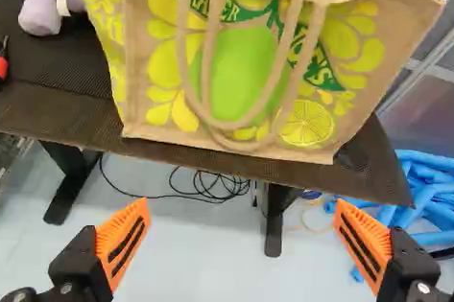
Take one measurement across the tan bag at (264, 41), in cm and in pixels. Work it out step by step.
Actual size ≈ 44.6 cm
Endpoints: (97, 34), (414, 49)
Size in the image = √((414 - 97)² + (49 - 34)²) = 317 px
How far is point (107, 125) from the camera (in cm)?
42.9
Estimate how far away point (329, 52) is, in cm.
33.9
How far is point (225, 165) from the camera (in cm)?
43.6
